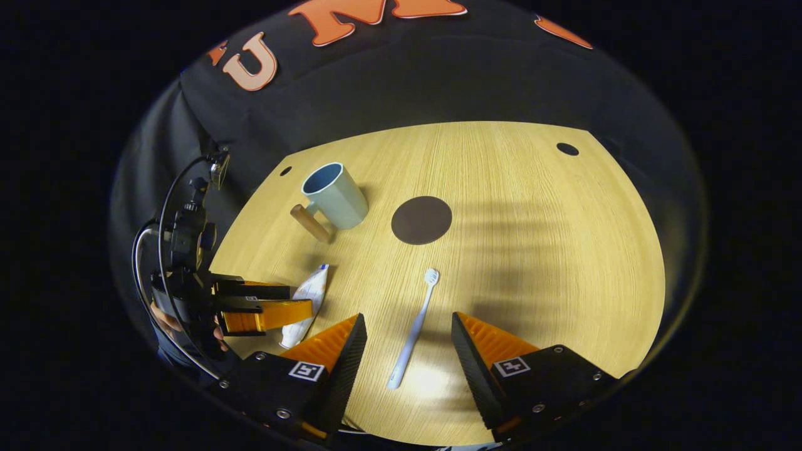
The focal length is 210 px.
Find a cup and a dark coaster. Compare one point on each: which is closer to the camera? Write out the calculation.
Cup: pixel (329, 188), depth ~ 24.0 cm
Dark coaster: pixel (421, 217), depth ~ 28.1 cm
Depths: 24.0 < 28.1
Closer: cup
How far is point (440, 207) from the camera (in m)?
0.280
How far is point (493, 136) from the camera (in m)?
0.339
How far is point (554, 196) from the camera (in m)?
0.230
